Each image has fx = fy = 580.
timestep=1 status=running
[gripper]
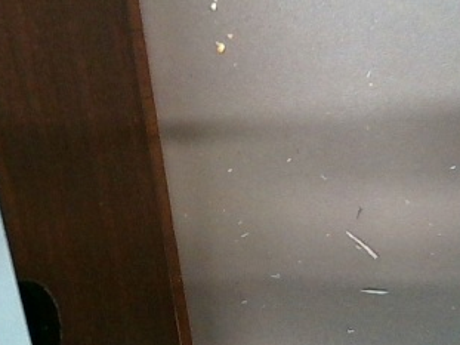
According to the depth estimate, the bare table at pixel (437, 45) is twenty-two centimetres from the camera.
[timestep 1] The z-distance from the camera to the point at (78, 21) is twenty-one centimetres.
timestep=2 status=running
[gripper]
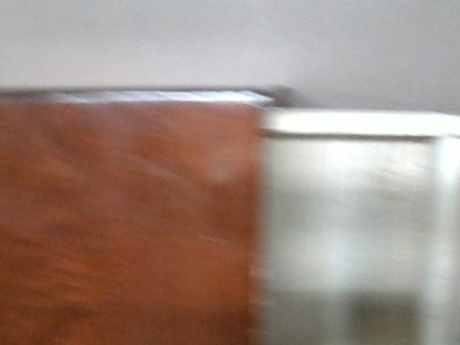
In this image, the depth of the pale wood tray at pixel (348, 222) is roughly thirty-eight centimetres.
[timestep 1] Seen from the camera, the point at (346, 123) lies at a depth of twenty-four centimetres.
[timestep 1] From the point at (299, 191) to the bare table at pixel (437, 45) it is eight centimetres.
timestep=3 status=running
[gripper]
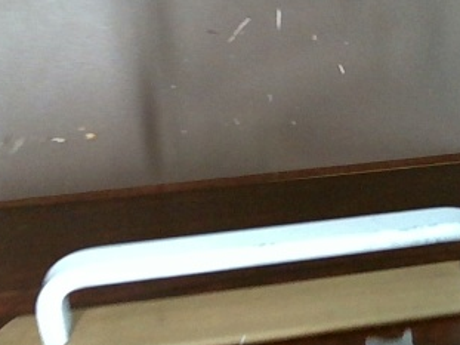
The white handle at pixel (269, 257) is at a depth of twenty centimetres.
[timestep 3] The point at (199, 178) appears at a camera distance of thirty-five centimetres.
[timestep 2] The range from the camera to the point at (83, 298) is thirty centimetres.
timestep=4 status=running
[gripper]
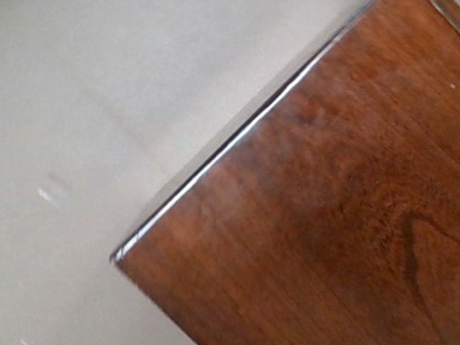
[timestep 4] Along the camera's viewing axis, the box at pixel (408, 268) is thirty-seven centimetres out.
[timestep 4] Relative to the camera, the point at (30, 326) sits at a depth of fifty-nine centimetres.
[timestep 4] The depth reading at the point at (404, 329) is thirty-eight centimetres.
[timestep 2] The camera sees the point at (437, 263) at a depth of thirty-six centimetres.
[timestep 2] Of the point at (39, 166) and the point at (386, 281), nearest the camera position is the point at (39, 166).
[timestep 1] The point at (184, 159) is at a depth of twenty-seven centimetres.
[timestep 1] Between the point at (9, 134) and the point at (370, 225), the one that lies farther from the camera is the point at (370, 225).
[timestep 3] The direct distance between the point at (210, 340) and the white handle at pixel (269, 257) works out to four centimetres.
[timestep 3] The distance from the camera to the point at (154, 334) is twenty-one centimetres.
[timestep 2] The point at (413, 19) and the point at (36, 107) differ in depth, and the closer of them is the point at (36, 107).
